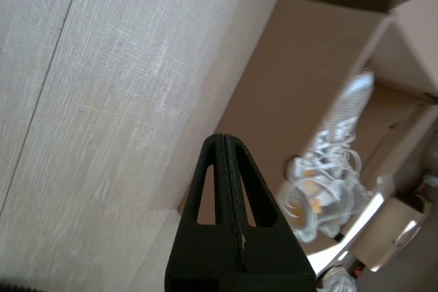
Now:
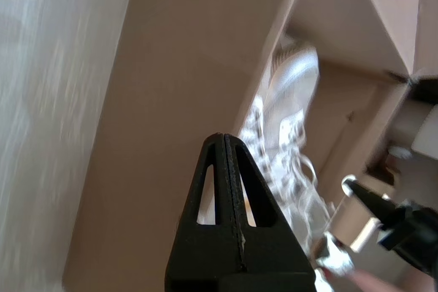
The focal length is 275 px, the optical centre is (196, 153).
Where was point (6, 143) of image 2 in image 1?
[133, 106]
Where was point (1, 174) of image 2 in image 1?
[125, 126]
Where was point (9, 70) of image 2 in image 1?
[147, 60]
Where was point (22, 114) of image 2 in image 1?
[147, 89]
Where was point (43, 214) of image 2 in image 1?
[139, 161]
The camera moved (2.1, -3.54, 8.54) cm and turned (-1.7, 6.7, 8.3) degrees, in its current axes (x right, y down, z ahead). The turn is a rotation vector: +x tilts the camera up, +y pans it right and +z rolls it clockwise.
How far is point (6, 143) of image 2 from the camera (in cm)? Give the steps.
Same point in image 1: (133, 106)
Lens distortion: small
Corrected for the turn = (133, 106) rotated by (1.7, -6.7, -8.3) degrees = (91, 108)
Shift in x = 91 - 6 = 85 px
Pixels from centre = 91 - 196 = -105 px
Depth = (focal length * move right - pixels from centre * move ahead) / shift = (275 * 2.1 - (-105) * 8.54) / 85 = (577.5 - (-896.7)) / 85 = 1474.2 / 85 = 17.3 cm
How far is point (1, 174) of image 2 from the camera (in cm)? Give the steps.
Same point in image 1: (125, 126)
Lens distortion: small
Corrected for the turn = (125, 126) rotated by (1.7, -6.7, -8.3) degrees = (85, 130)
Shift in x = 85 - 1 = 84 px
Pixels from centre = 85 - 196 = -111 px
Depth = (focal length * move right - pixels from centre * move ahead) / shift = (275 * 2.1 - (-111) * 8.54) / 84 = (577.5 - (-947.94)) / 84 = 1525.44 / 84 = 18.2 cm
